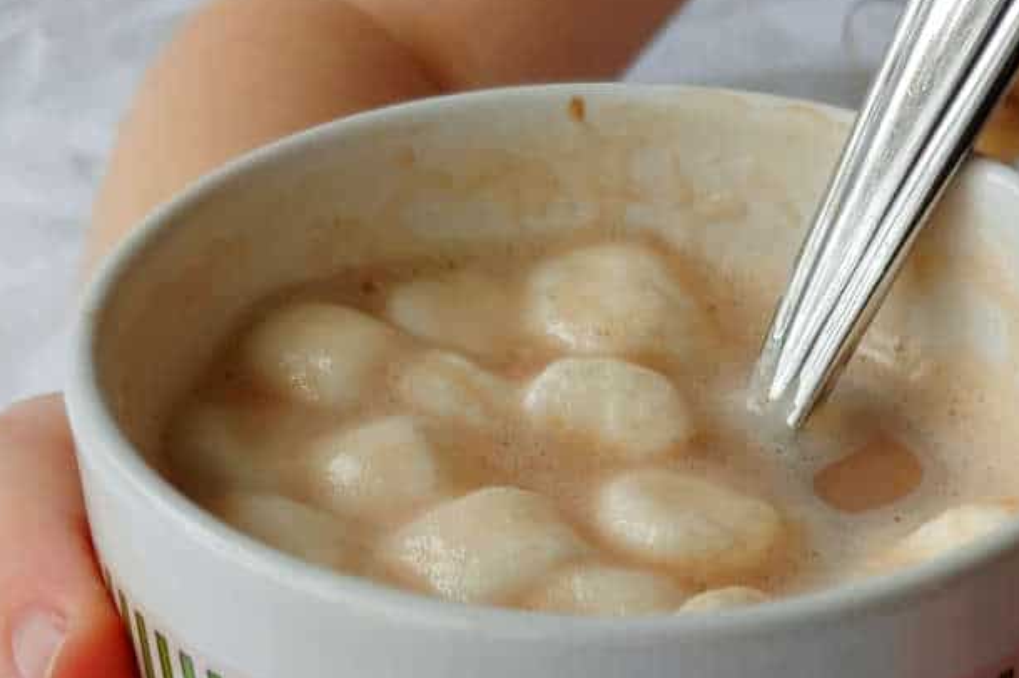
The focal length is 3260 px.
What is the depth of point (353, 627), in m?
0.242
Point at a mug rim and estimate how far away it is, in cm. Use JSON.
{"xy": [547, 625], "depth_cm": 23.8}
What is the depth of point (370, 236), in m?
0.315
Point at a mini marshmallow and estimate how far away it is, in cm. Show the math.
Location: (483, 545)
Edges: (381, 556), (577, 535)
Apparent size = sqrt((577 - 381)^2 + (556 - 535)^2) = 197 px
Real size: about 1.6 cm
Depth = focal length * real size / apparent size = 3260 * 1.6 / 197 = 26.5 cm
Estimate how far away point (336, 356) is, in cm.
30.1
